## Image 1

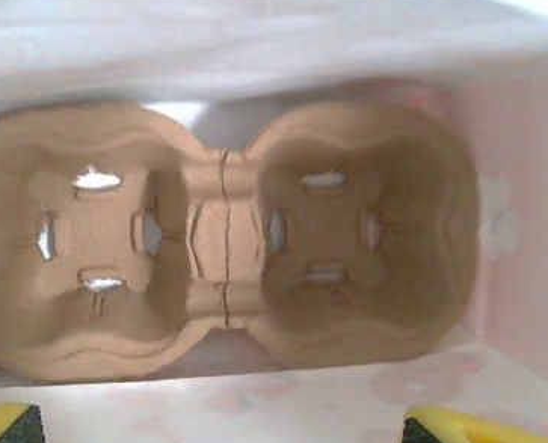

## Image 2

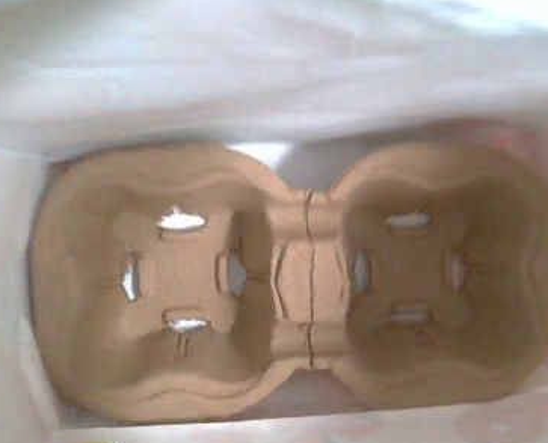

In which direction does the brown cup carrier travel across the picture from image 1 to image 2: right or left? Right
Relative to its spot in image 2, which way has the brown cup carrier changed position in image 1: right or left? Left
